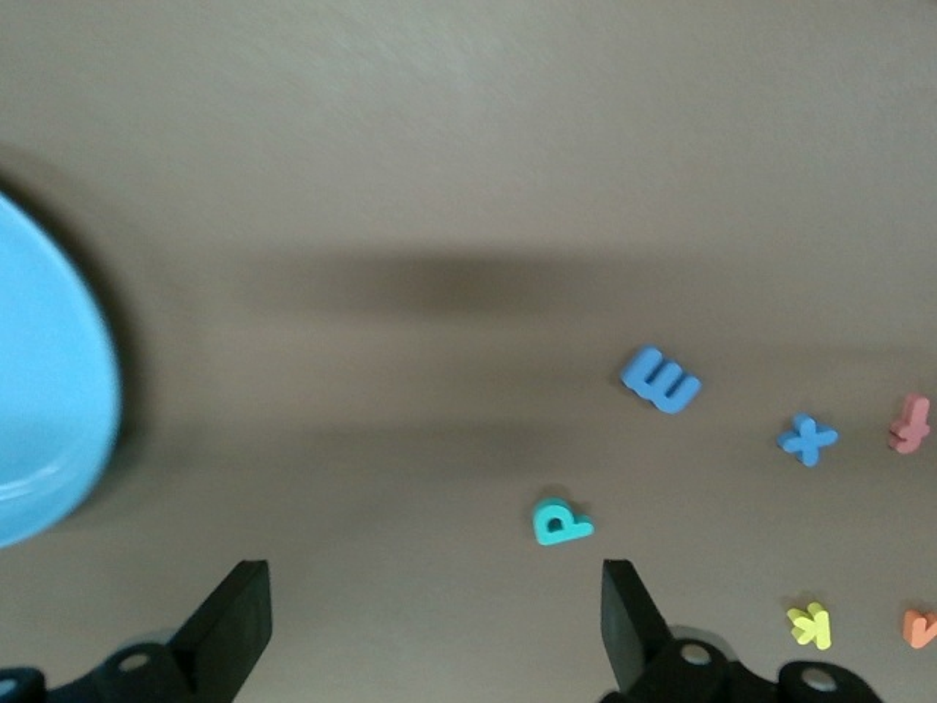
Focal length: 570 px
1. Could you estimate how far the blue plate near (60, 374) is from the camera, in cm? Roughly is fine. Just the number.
27
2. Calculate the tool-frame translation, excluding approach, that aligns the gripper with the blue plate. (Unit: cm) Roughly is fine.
19 left, 5 up
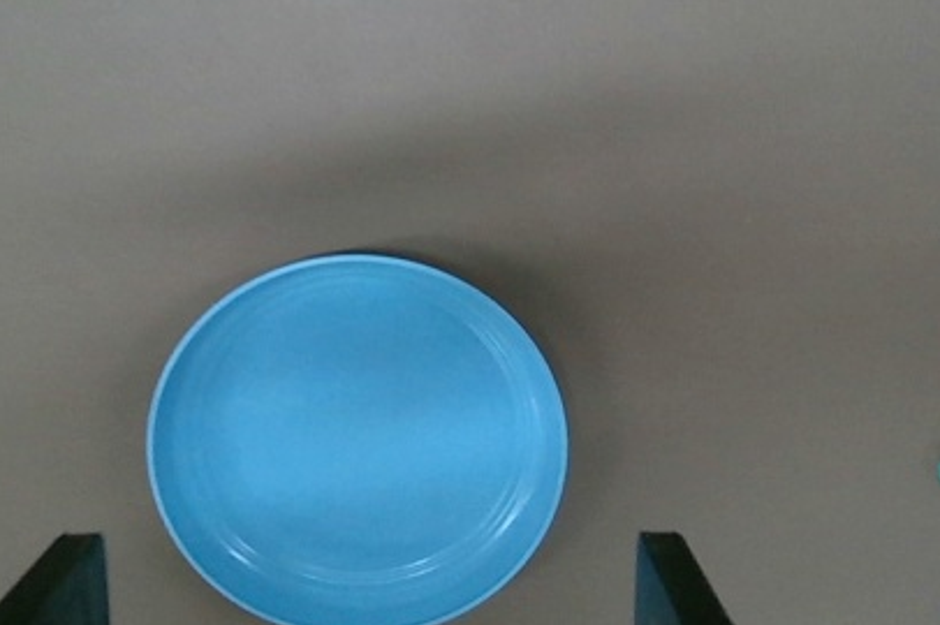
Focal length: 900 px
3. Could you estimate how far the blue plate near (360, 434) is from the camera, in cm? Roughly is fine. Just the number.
44
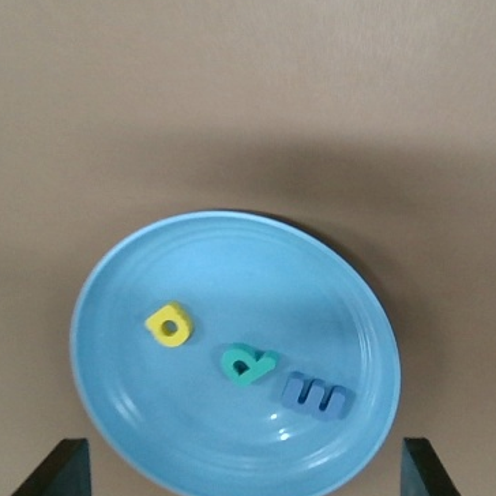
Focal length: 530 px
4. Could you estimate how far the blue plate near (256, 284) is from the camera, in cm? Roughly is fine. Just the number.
31
